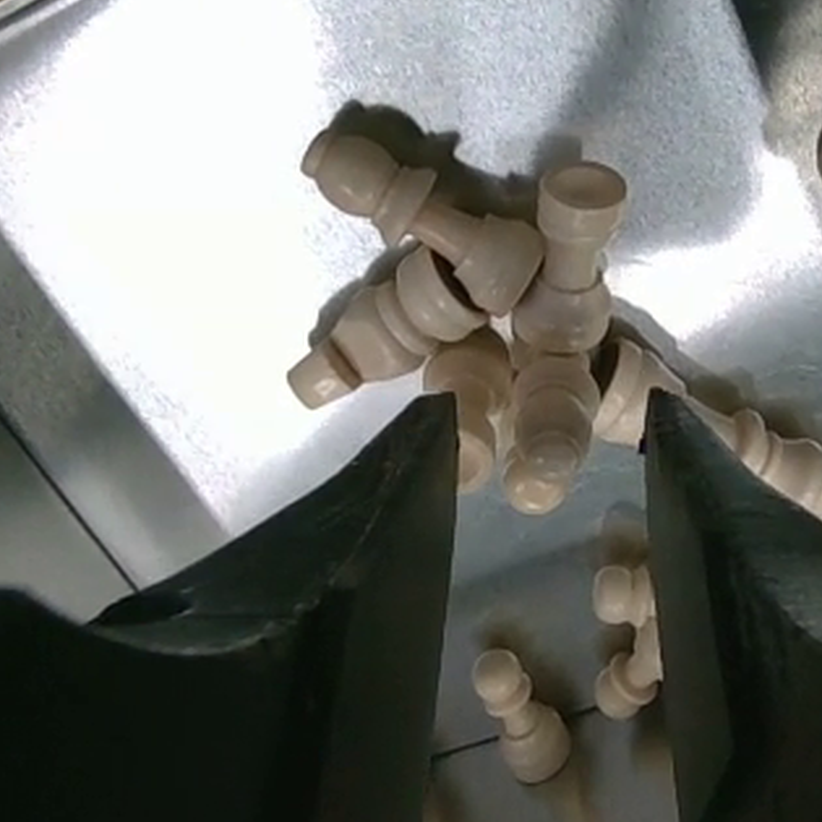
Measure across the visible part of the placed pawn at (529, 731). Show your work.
Real size ~ 3.0 cm
Edge pixels: (498, 650), (547, 776)
Apparent size = sqrt((547 - 498)**2 + (776 - 650)**2) = 135 px
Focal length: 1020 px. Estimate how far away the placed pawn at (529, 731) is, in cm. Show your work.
Distance from the camera = focal length * real size / apparent size = 1020 * 3.0 / 135 = 22.7 cm
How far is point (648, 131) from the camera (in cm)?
17.5
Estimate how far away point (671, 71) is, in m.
0.170
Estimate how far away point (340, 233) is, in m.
0.185
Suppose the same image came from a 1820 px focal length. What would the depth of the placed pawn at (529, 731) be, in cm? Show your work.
Distance from the camera = focal length * real size / apparent size = 1820 * 3.0 / 135 = 40.4 cm
